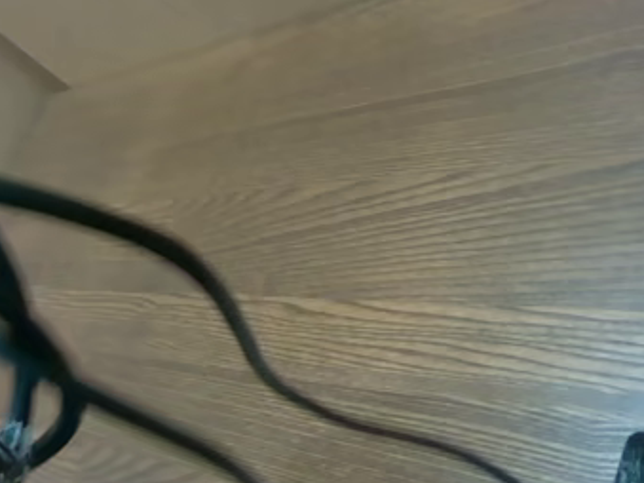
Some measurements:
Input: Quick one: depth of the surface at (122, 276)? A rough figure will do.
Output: 72 centimetres
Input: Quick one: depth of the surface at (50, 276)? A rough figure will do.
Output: 82 centimetres
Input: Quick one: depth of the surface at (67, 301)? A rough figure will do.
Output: 77 centimetres
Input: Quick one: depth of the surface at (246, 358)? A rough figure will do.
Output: 56 centimetres
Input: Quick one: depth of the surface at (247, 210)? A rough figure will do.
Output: 65 centimetres
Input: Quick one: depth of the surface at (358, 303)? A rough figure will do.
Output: 52 centimetres
